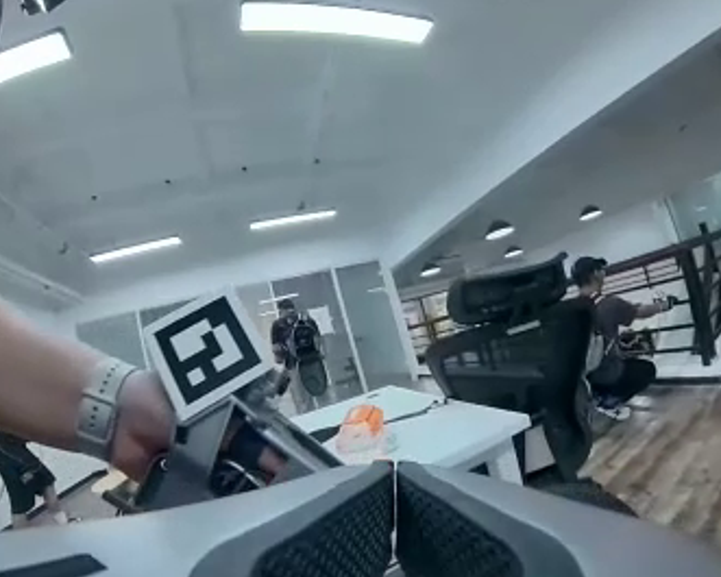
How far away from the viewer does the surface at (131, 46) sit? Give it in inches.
83.3 in

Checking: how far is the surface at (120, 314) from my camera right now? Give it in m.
4.813 m

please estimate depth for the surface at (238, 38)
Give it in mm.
2390 mm

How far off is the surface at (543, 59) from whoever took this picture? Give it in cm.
222.8 cm

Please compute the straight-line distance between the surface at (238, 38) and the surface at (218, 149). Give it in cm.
156.6 cm

